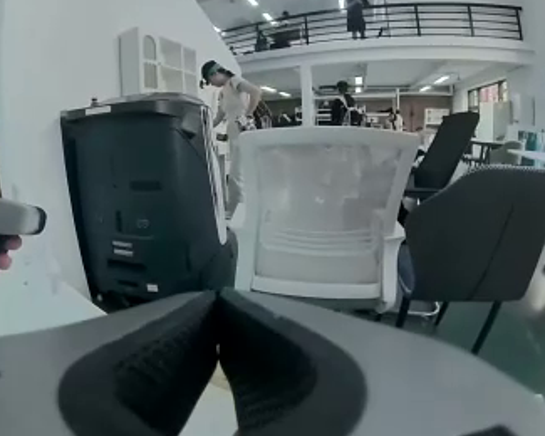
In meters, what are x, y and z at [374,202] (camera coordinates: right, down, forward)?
(0.279, -0.038, 0.692)

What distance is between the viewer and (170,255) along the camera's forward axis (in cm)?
95.0

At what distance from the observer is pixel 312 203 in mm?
700

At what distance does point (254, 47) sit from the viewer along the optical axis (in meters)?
5.070

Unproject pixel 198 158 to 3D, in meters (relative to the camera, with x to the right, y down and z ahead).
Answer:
(-0.309, -0.249, 1.014)

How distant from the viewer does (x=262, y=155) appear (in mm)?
612

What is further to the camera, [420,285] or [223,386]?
[420,285]

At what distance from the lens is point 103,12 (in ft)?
4.474

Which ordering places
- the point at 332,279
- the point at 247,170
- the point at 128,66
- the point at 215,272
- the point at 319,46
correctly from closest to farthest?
the point at 247,170 → the point at 332,279 → the point at 215,272 → the point at 128,66 → the point at 319,46

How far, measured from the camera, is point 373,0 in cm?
406.3

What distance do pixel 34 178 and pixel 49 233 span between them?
0.796 ft

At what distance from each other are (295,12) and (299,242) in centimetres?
579.1

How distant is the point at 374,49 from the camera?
4.277 m

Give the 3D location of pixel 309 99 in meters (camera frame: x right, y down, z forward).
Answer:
(0.847, -2.441, 4.998)

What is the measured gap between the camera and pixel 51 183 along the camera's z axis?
0.768 metres

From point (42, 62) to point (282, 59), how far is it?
515.0 centimetres

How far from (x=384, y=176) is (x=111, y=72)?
7.390 ft

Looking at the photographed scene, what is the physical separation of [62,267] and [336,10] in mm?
5975

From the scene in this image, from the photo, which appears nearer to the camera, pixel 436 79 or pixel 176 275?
pixel 176 275

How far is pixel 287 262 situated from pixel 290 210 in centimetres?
16.3

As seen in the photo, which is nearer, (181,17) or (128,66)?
(128,66)

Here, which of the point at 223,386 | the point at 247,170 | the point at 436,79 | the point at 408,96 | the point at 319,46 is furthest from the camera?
the point at 408,96

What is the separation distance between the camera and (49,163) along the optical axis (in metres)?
0.742
